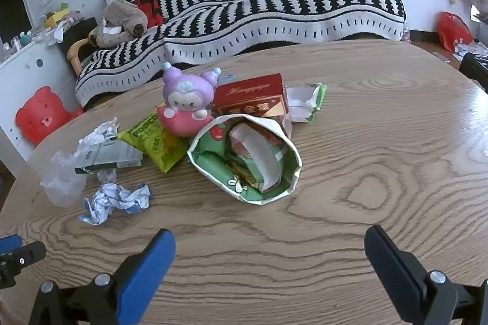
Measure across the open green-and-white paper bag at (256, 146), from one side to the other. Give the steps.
Actual span ≈ 7.0 cm
Edge pixels: (223, 190), (276, 121)
Apparent span = √((276 − 223)² + (190 − 121)²) = 87 px
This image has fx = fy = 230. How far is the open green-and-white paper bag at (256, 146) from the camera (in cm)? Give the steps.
Distance = focal length × actual span ÷ apparent span = 230 × 7.0 ÷ 87 = 18.5 cm
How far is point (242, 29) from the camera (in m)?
0.790
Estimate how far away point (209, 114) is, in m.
0.240
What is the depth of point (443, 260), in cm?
13.7
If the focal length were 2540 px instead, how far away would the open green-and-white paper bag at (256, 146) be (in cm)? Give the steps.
Distance = focal length × actual span ÷ apparent span = 2540 × 7.0 ÷ 87 = 204.4 cm
